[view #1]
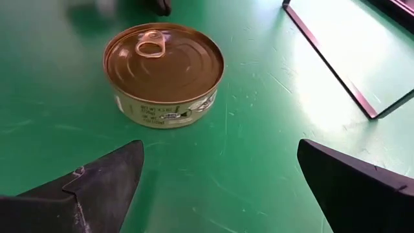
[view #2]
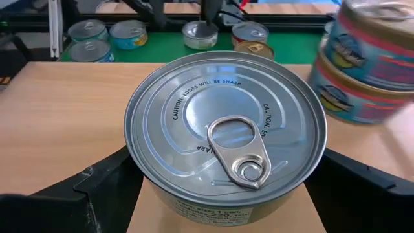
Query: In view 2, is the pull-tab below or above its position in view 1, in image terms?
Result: Below
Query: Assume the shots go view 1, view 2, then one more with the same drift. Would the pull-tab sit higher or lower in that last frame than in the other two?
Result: Lower
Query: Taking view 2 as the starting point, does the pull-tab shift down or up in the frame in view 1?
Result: Up
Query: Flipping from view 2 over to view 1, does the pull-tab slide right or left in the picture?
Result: Left
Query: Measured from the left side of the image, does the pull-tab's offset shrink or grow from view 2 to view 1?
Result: Shrink
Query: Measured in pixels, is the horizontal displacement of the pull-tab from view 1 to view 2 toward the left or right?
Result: Right
